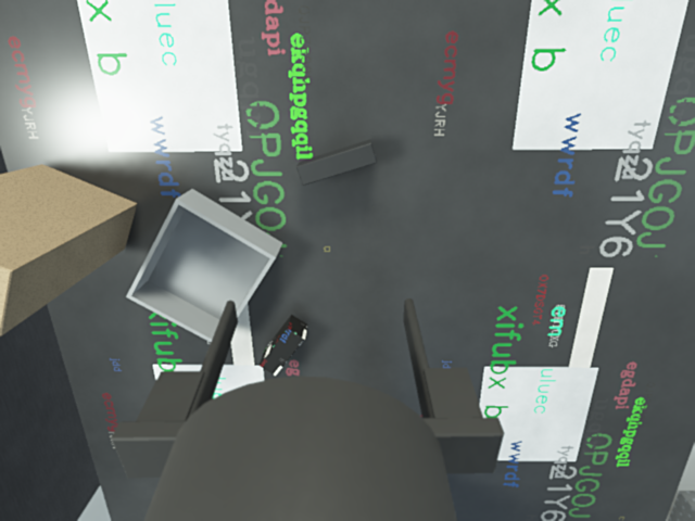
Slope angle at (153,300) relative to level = 89 degrees
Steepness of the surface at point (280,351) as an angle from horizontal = 1 degree
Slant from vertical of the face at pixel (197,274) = 90 degrees
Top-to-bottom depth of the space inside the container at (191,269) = 0.034 m
